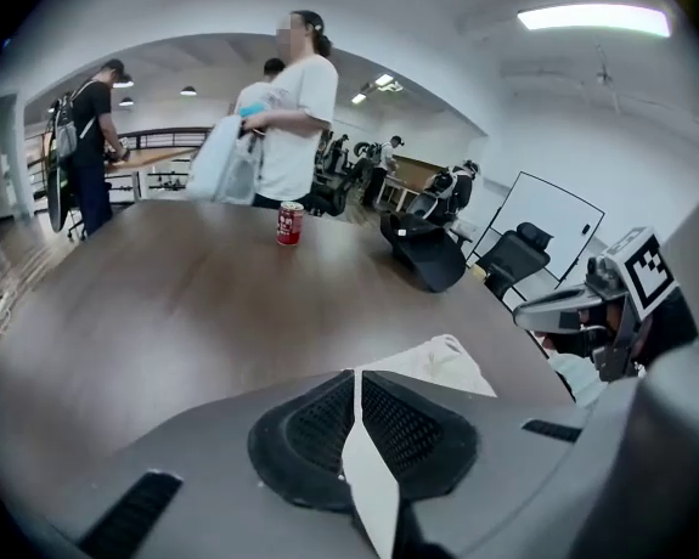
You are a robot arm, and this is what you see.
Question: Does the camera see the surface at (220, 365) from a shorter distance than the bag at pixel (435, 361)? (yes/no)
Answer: yes

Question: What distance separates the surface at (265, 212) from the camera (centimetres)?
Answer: approx. 50.6 cm

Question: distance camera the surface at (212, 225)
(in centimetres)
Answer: approx. 37.5 cm

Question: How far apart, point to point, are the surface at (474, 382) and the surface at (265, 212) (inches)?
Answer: approx. 25.2 in

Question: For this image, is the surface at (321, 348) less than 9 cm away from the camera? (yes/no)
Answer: no

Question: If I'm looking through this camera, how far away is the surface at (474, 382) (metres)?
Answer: approx. 0.227 m

